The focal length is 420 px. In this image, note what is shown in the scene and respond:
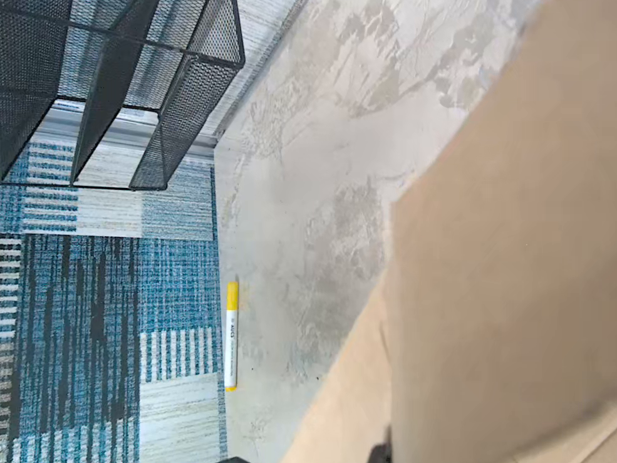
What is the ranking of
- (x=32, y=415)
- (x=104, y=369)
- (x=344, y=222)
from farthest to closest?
(x=104, y=369), (x=32, y=415), (x=344, y=222)

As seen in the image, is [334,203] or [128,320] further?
[128,320]

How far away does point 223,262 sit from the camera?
712 mm

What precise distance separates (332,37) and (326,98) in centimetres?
5.7

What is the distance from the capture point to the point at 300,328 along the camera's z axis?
46.5 centimetres

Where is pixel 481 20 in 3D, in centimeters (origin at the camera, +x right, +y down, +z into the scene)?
(11.3, -12.8, 25.9)

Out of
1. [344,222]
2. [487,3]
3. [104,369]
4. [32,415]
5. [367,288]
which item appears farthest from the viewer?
[104,369]

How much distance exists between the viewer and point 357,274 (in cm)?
37.4

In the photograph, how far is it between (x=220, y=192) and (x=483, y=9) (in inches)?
21.52

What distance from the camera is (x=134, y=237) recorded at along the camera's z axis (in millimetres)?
760

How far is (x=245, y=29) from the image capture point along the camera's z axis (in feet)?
1.865

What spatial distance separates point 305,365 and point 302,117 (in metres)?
0.253

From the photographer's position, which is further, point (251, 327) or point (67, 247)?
point (67, 247)

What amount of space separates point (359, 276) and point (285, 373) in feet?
0.594

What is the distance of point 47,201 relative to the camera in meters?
0.723

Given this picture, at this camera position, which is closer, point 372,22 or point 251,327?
point 372,22

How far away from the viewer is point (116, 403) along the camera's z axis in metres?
0.685

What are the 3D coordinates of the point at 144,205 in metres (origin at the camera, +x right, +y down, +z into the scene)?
(-0.262, -0.040, 0.779)

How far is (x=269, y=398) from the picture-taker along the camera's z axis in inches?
20.89

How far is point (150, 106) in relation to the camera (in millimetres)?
702

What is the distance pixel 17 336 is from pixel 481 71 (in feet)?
2.225

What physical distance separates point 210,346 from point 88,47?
44.1 centimetres

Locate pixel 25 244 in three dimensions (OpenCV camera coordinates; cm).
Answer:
(-38.8, 1.8, 69.6)
